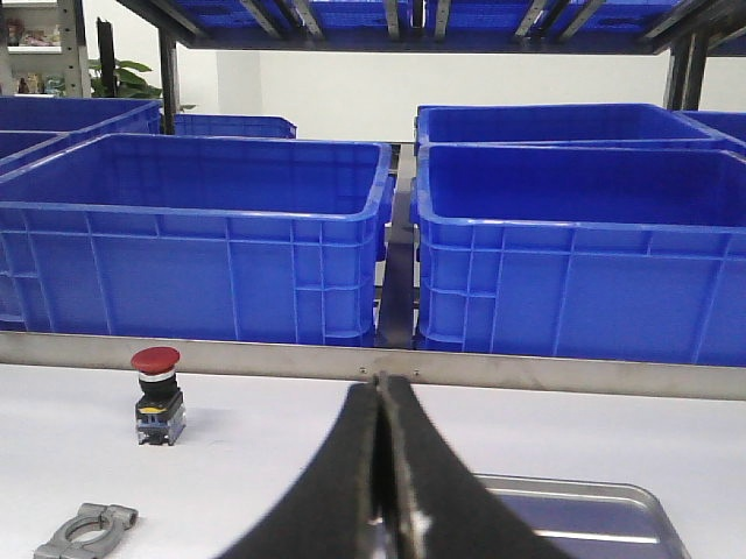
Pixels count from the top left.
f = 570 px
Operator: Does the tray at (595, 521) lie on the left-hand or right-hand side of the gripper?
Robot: Right
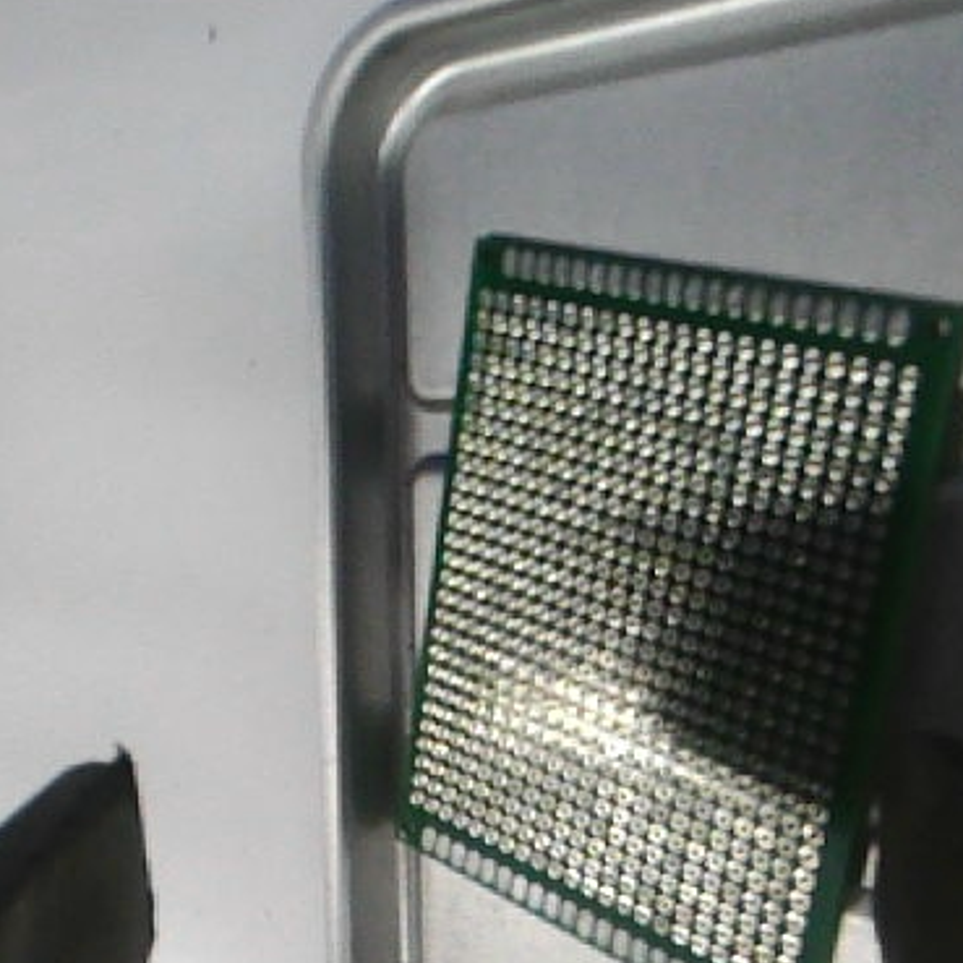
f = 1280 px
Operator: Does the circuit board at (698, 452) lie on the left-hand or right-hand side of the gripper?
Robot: Right
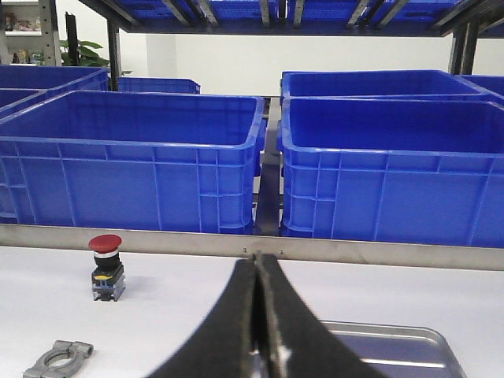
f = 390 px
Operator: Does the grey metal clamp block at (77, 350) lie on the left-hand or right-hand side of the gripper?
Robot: Left
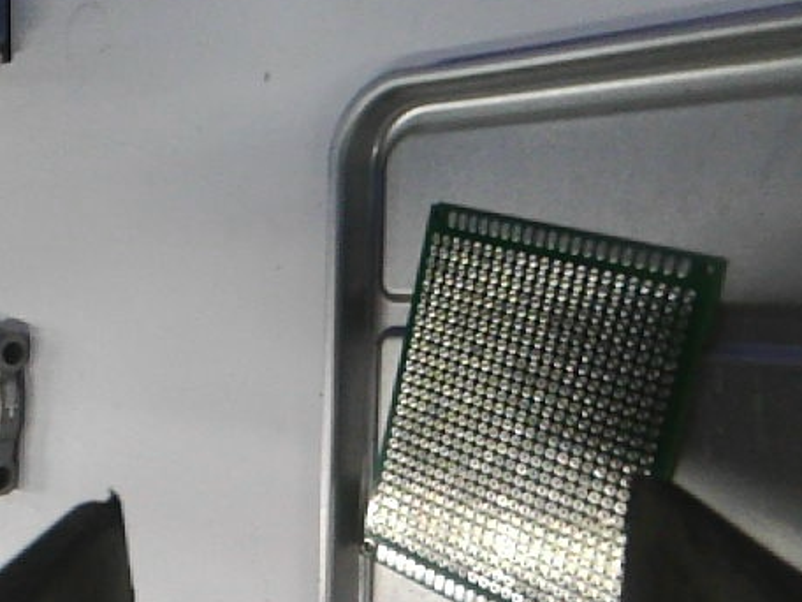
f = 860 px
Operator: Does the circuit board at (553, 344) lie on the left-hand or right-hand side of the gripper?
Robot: Right
